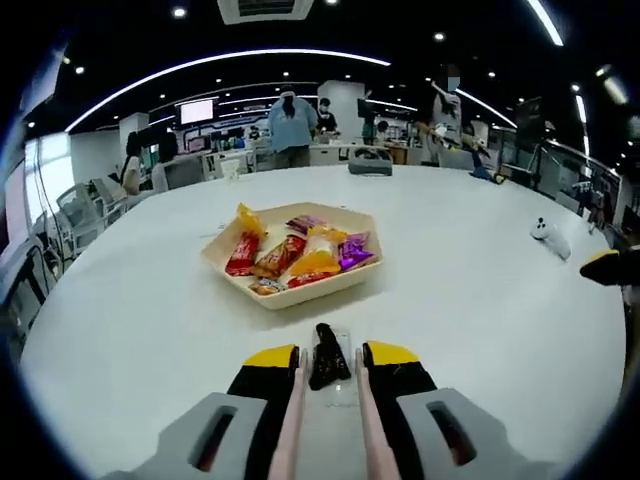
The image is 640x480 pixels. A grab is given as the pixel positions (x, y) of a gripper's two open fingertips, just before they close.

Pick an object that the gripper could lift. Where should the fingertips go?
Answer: [[298, 354], [356, 356]]

